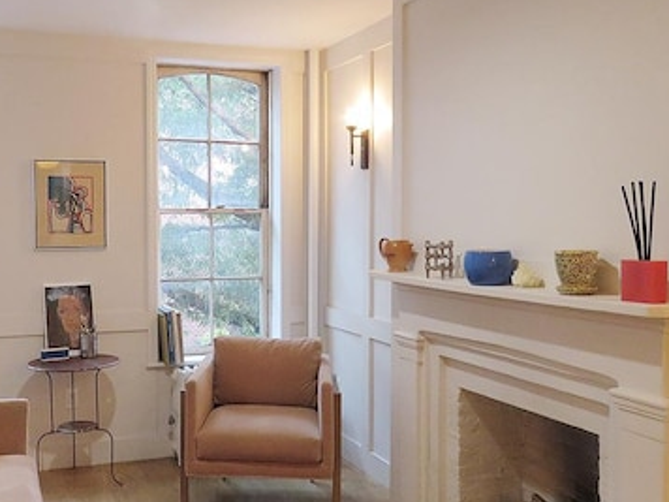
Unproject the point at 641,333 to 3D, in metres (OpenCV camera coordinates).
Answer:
(0.88, 0.24, 2.30)

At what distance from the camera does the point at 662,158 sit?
2296mm

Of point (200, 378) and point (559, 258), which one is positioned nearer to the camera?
point (559, 258)

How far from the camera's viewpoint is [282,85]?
15.8 feet

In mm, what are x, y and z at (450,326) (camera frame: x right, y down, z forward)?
(472, 312, 3222)

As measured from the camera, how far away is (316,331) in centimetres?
487

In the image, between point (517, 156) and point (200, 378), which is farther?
point (200, 378)

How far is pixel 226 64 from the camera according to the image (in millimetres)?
4739

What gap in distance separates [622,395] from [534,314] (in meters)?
0.47

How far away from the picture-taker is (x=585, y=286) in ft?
7.98

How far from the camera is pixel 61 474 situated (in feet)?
13.9

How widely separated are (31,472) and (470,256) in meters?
1.91

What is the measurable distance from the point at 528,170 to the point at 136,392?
9.14 ft

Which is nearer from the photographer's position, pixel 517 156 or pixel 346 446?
pixel 517 156

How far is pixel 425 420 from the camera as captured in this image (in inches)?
135

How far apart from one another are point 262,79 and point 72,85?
4.05ft

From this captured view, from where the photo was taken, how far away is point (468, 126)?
315 centimetres

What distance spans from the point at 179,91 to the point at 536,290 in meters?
2.87

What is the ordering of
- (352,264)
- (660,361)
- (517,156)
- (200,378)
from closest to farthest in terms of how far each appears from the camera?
(660,361) → (517,156) → (200,378) → (352,264)

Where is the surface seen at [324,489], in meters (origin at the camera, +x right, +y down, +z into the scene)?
(-0.06, 1.27, 4.05)

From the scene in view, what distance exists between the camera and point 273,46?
4.71 metres

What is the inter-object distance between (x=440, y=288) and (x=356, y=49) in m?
1.83

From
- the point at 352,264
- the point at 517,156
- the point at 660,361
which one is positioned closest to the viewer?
the point at 660,361
